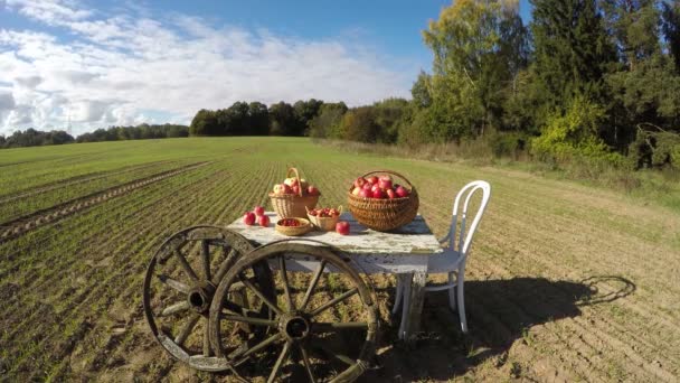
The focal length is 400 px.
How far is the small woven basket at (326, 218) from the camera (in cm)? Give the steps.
Edge pixels: (306, 214), (341, 214)
Actual size ≈ 28.6 cm
Apparent size = 341 − 306 = 35 px
Depth = focal length × actual size / apparent size = 400 × 28.6 / 35 = 326.9 cm
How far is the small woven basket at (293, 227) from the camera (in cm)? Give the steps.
Edge pixels: (274, 227), (312, 227)
Actual size ≈ 29.3 cm
Apparent size = 312 − 274 = 38 px
Depth = focal length × actual size / apparent size = 400 × 29.3 / 38 = 308.4 cm
